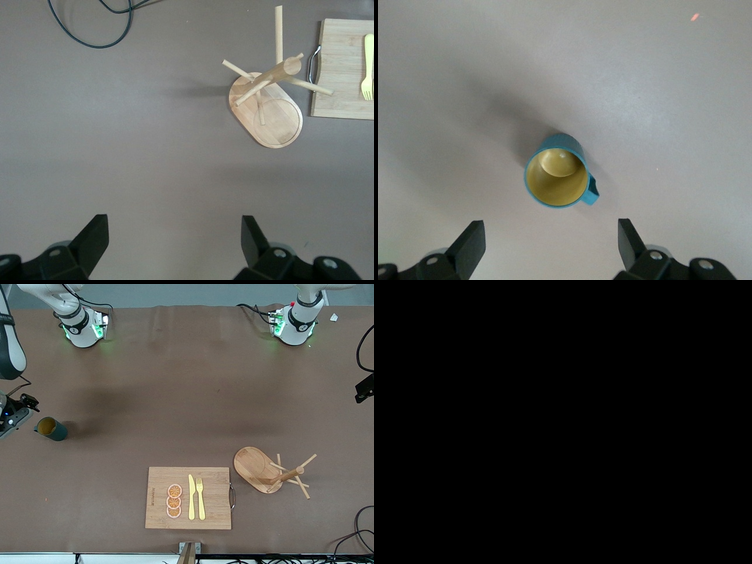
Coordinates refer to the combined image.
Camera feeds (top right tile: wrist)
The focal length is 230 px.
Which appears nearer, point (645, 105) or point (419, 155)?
point (645, 105)

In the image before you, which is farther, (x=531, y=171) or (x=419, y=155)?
(x=419, y=155)

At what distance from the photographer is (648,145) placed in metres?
0.348

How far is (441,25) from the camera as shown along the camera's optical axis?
1.056 ft

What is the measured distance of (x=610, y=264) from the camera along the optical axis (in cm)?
40.2

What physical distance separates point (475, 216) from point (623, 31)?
38.0 centimetres

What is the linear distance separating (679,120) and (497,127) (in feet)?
0.912

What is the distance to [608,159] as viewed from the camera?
0.357m

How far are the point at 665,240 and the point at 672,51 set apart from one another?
0.306 meters

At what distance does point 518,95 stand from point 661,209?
0.973ft

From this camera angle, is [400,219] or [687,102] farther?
[400,219]

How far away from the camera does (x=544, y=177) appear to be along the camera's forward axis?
1.079 ft

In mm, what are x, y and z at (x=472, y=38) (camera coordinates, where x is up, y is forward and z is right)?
(149, 324, -136)

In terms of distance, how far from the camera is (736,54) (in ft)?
1.023

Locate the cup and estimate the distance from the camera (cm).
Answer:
[560, 178], 34.0 cm

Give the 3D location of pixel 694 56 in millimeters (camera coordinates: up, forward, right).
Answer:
(119, 315, 180)

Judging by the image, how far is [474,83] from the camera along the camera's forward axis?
0.339m

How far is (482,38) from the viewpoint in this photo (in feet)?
1.062
